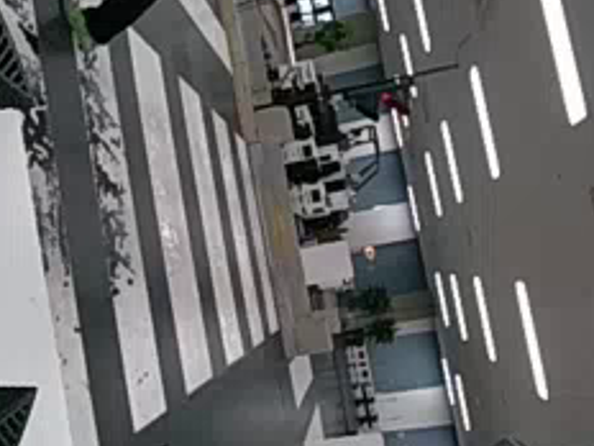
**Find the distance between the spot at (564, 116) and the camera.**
4.30 m

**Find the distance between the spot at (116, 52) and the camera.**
3.05 m

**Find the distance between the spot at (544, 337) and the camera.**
5.75 m

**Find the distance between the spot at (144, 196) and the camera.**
3.07 m

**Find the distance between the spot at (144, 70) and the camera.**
3.50 m

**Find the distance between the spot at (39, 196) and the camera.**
1.98 m

